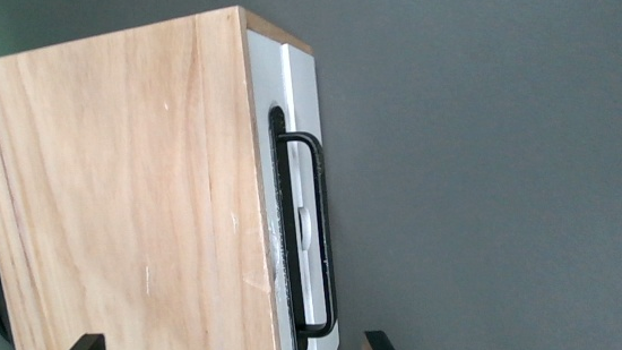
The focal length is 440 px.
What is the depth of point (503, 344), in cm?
45.9
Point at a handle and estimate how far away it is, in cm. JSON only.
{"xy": [303, 331], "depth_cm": 35.3}
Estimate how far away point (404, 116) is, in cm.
45.4
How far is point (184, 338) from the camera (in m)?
0.33
